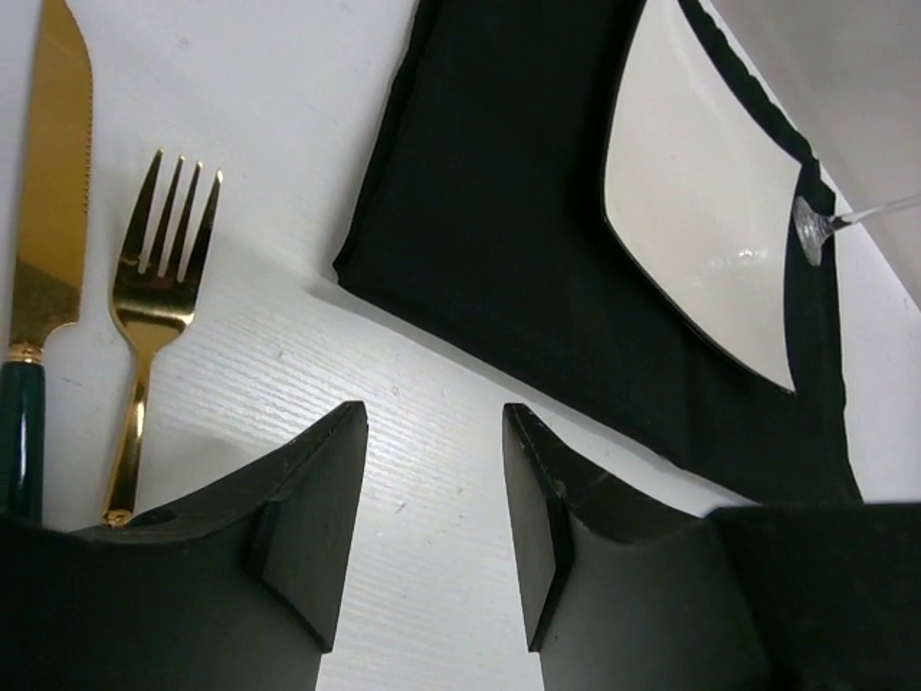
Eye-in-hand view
(1) fingertips to the knife at 59,130, forward component along the gripper's axis only? In cm, please.
Solution: 7.3
(2) fingertips to the fork at 151,305, forward component along the gripper's axis only? In cm, please.
Solution: 3.8
(3) The fork at 151,305 is to the right of the end effector, true? Yes or no?
Solution: no
(4) How far must the arm move sideways so the gripper is aligned with the knife at 59,130? In cm, please. Use signs: + is right.
Solution: -11.3
